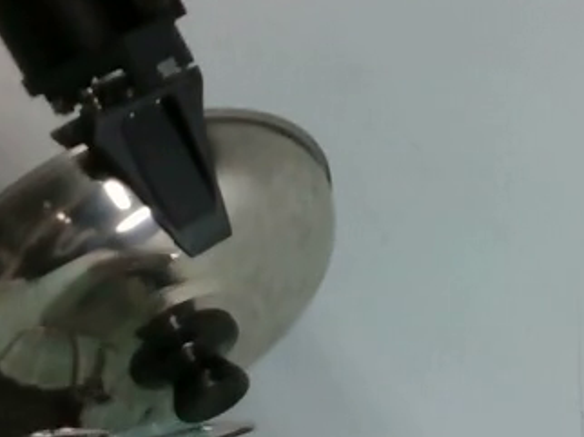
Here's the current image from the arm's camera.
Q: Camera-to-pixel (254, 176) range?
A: I'd say 480mm.
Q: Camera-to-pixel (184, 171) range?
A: I'd say 442mm.
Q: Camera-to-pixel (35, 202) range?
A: I'd say 452mm.
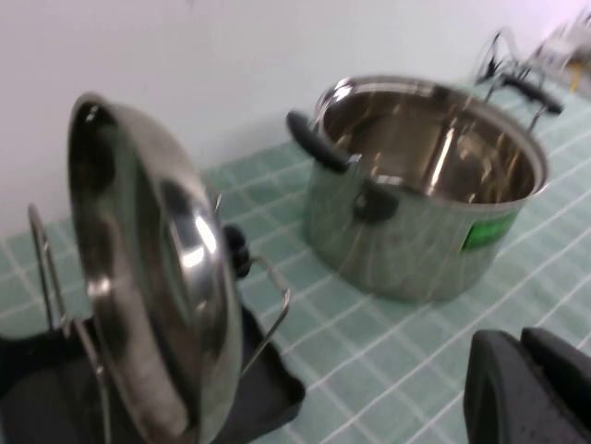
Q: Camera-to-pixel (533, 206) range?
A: I'd say 750mm.
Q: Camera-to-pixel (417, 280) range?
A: I'd say 518mm.
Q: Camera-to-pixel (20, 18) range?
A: I'd say 417mm.
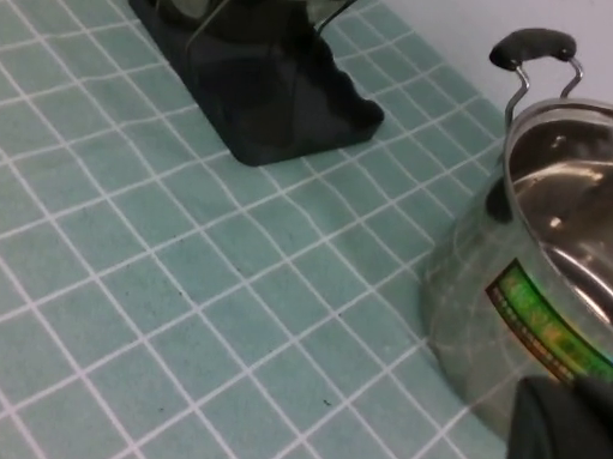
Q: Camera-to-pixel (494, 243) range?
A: I'd say 424mm.
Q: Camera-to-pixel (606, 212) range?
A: I'd say 537mm.
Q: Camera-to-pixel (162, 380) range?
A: I'd say 392mm.
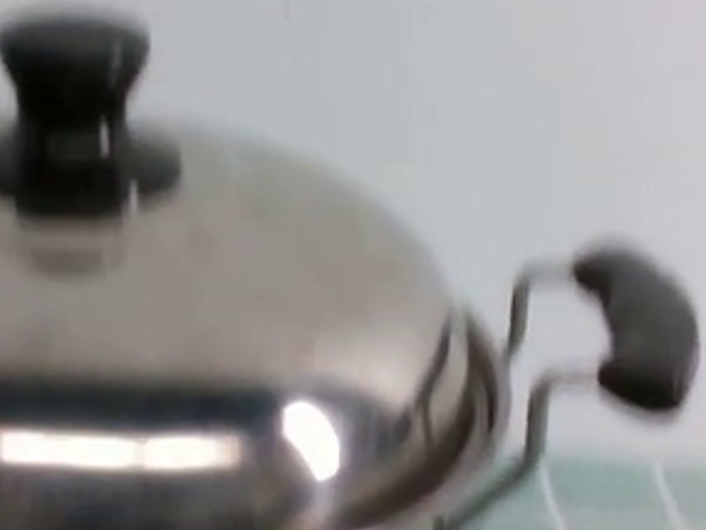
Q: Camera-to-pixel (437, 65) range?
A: I'd say 571mm.
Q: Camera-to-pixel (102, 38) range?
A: I'd say 362mm.
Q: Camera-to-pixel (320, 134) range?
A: I'd say 577mm.
